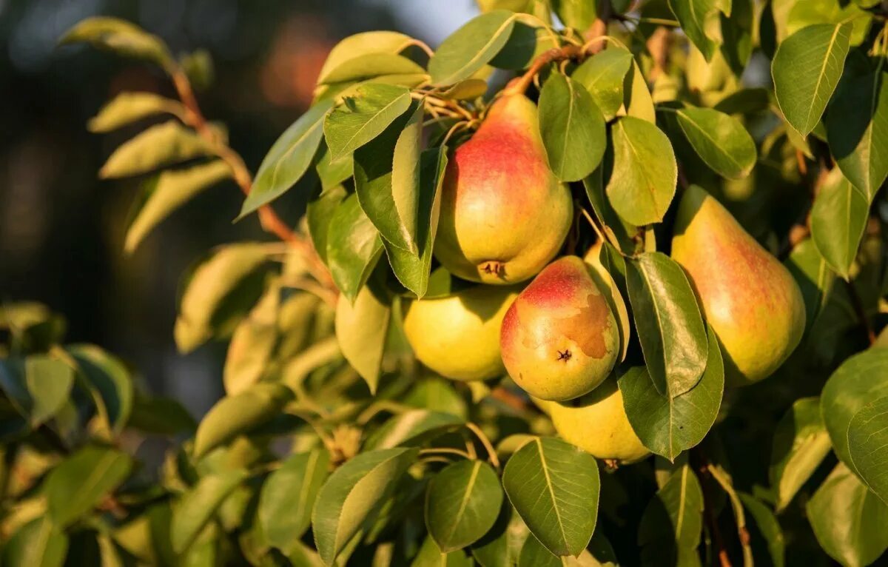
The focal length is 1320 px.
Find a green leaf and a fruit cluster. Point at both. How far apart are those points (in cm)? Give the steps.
Green leaf: at (425, 226), depth ≈ 58.4 cm
Fruit cluster: at (578, 292), depth ≈ 58.8 cm
Gap in the image plane ≈ 7.4 cm
Depth gap = 58.8 - 58.4 = 0.4 cm
Straight-line distance = sqrt(gap in the image plane^2 + depth gap^2) = sqrt(7.4^2 + 0.4^2) = 7.4 cm
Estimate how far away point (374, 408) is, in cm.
80.3
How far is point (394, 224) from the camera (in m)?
0.58
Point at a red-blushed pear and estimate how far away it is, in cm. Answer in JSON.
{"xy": [738, 289], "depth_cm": 61.2}
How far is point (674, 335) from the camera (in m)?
0.60
